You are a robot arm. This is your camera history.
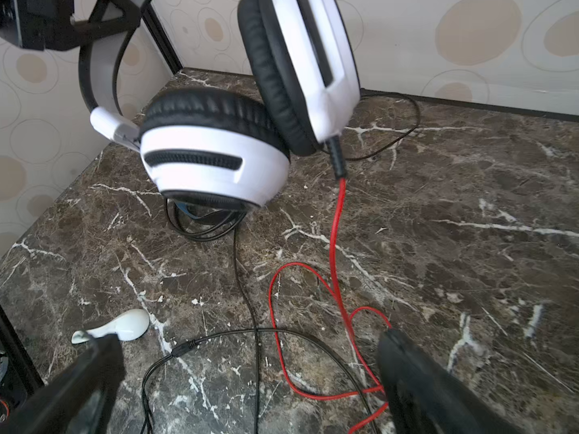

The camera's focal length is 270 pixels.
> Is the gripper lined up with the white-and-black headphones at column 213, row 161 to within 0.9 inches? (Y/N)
N
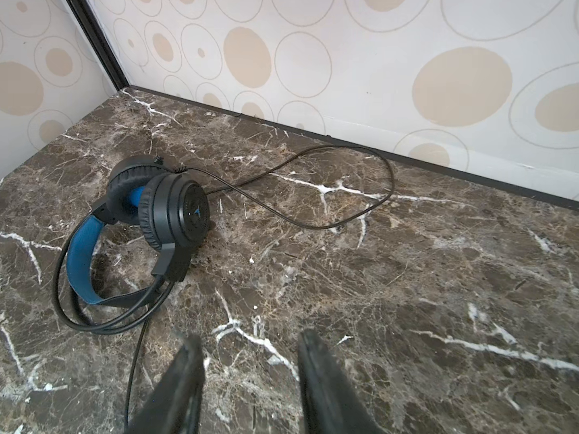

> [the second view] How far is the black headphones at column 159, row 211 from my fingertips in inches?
9.7 inches
